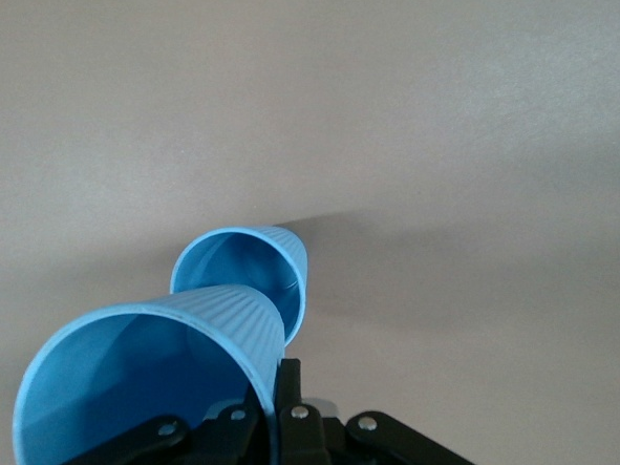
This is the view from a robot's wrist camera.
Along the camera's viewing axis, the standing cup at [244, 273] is 32.0 centimeters out.
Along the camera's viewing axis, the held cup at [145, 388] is 18.3 centimeters out.
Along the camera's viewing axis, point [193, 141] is 32.9 centimeters out.
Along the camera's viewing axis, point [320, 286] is 33.4 centimeters out.
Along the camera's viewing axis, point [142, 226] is 34.6 centimeters out.
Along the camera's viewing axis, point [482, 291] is 32.2 centimeters out.
